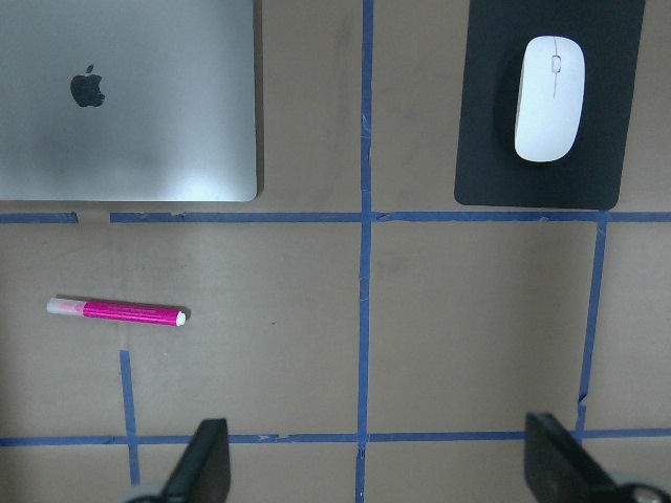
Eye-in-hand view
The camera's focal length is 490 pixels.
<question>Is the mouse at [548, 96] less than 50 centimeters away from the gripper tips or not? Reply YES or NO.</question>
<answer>YES.</answer>
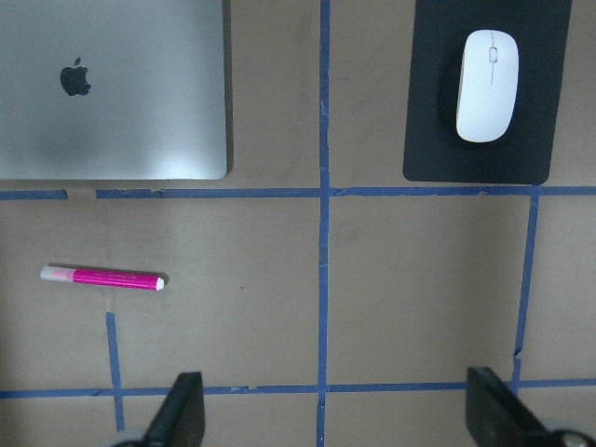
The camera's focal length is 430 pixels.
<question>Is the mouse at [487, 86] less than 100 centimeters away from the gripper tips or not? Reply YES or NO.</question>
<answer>YES.</answer>
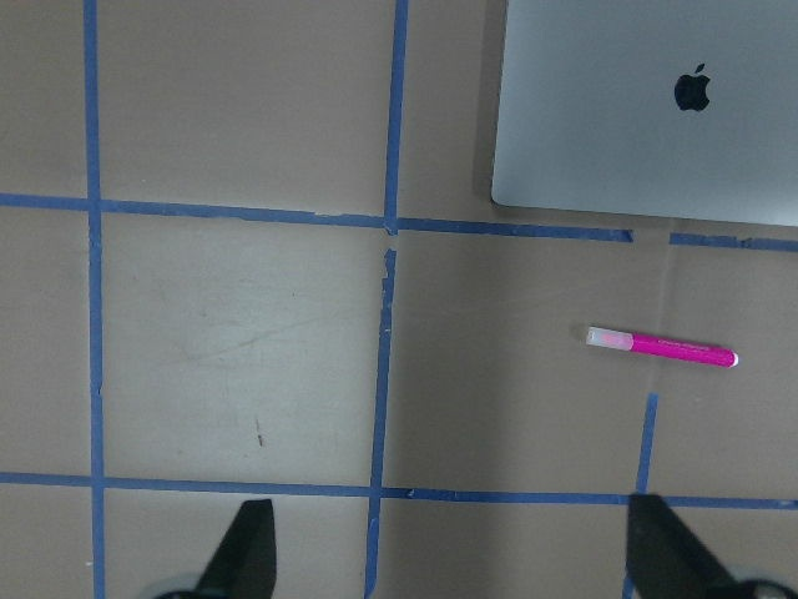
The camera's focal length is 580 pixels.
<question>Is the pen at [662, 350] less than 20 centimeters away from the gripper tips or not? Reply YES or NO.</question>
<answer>NO.</answer>
